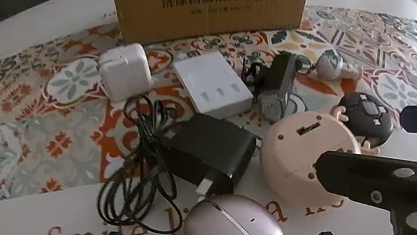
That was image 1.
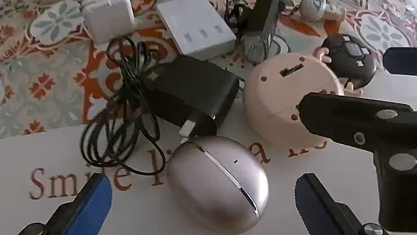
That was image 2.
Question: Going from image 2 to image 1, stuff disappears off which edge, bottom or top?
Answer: bottom

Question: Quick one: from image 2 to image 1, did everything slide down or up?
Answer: down

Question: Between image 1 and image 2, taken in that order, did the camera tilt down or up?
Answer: down

